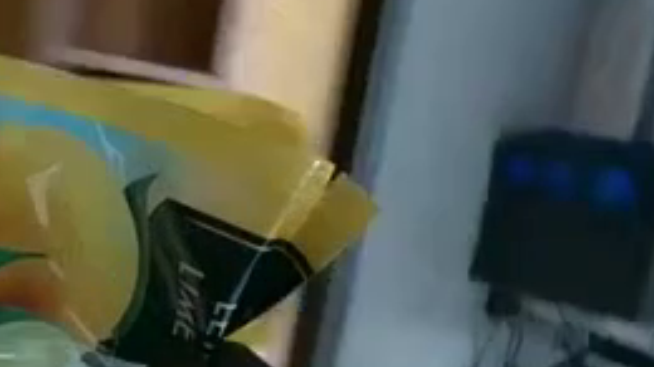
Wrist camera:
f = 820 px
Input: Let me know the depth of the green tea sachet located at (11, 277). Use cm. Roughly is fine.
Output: 10
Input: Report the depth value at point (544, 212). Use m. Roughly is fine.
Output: 2.48
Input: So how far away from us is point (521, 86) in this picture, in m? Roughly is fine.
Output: 2.61
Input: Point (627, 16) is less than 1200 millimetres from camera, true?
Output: no
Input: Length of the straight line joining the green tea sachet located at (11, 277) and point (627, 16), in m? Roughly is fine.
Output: 3.04
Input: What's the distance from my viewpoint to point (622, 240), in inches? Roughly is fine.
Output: 94
